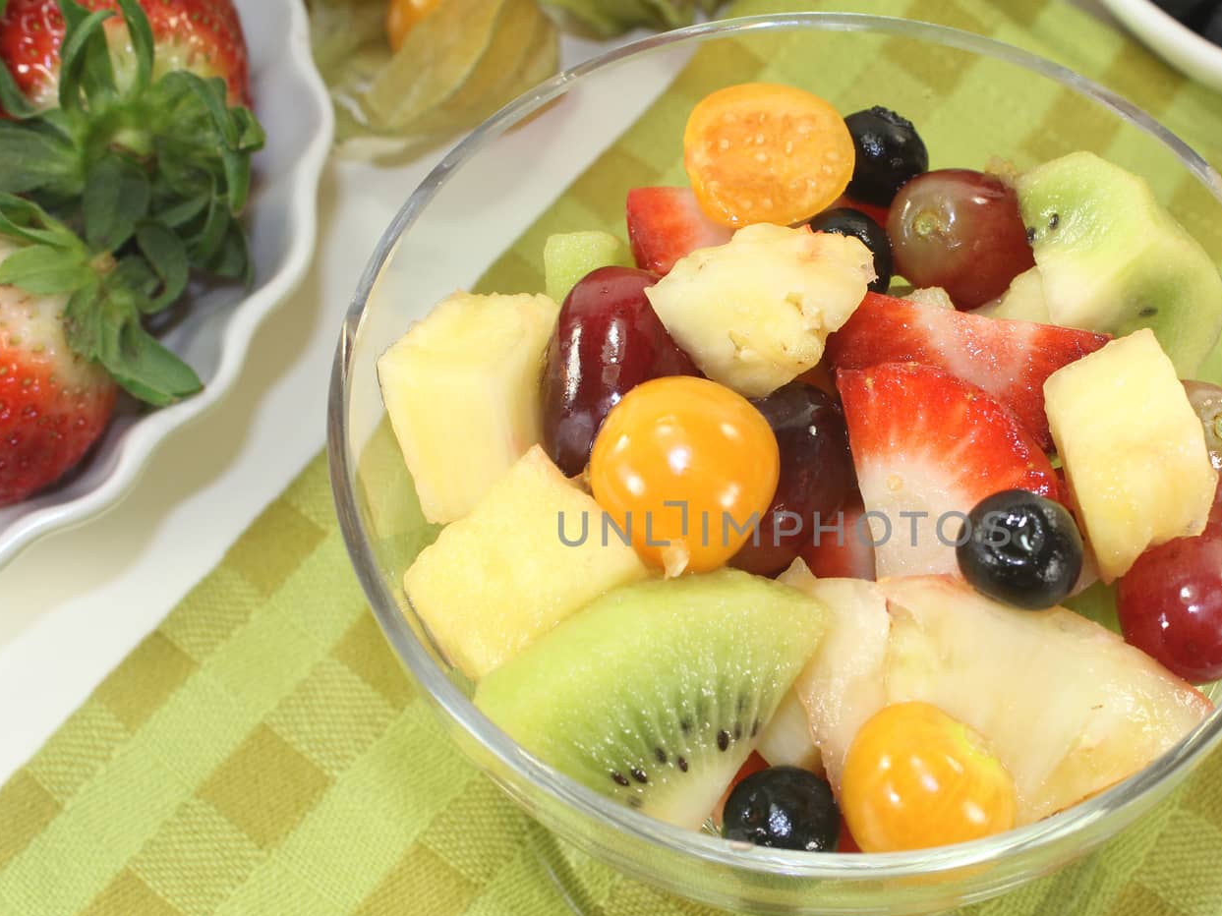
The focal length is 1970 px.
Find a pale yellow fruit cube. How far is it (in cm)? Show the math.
Pixel: (1129, 450)
Endpoints: (1110, 343), (1150, 544)
Apparent size = √((1150 − 1110)² + (544 − 343)²) = 205 px
Physical size ≈ 2.3 cm
Depth = focal length × physical size / apparent size = 1970 × 2.3 / 205 = 22.1 cm
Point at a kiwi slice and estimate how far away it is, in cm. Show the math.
Pixel: (659, 686)
Endpoints: (517, 739), (828, 620)
Apparent size = √((828 − 517)² + (739 − 620)²) = 333 px
Physical size ≈ 3.6 cm
Depth = focal length × physical size / apparent size = 1970 × 3.6 / 333 = 21.3 cm
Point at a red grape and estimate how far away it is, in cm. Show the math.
Pixel: (602, 359)
Endpoints: (554, 459), (641, 269)
Apparent size = √((641 − 554)² + (459 − 269)²) = 209 px
Physical size ≈ 2.4 cm
Depth = focal length × physical size / apparent size = 1970 × 2.4 / 209 = 22.6 cm
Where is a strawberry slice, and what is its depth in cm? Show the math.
Pixel: (965, 351)
Endpoints: (836, 332), (1107, 341)
Apparent size = √((1107 − 836)² + (341 − 332)²) = 271 px
Physical size ≈ 3.3 cm
Depth = focal length × physical size / apparent size = 1970 × 3.3 / 271 = 24.0 cm
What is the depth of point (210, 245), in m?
0.296
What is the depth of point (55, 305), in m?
0.284
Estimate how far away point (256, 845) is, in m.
0.257
